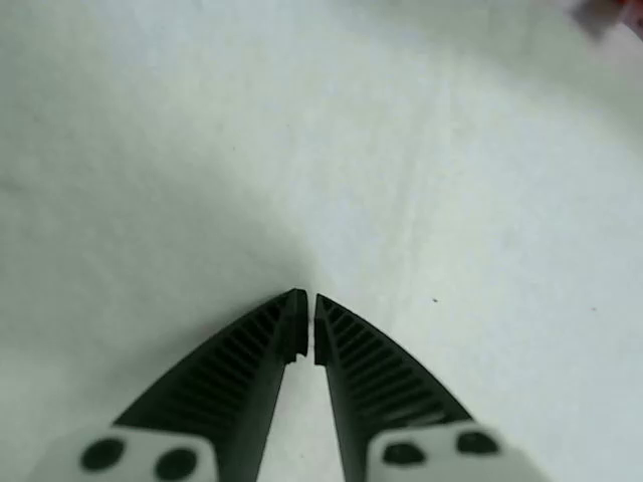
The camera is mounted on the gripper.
the point at <436, 144> distance from lens ... 12.6 centimeters
the point at <238, 54> distance from lens ... 11.2 centimeters
the point at <436, 335> distance from lens ... 13.3 centimeters
the point at <494, 343> distance from lens ... 13.8 centimeters
